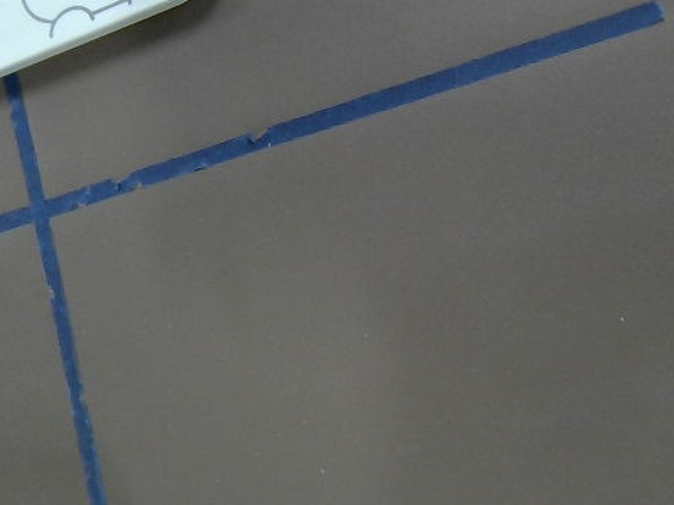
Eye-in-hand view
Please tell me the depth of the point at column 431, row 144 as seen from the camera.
12.1 inches
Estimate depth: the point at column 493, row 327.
11.7 inches
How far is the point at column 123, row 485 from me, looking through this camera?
14.0 inches
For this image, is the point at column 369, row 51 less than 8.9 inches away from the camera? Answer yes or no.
no
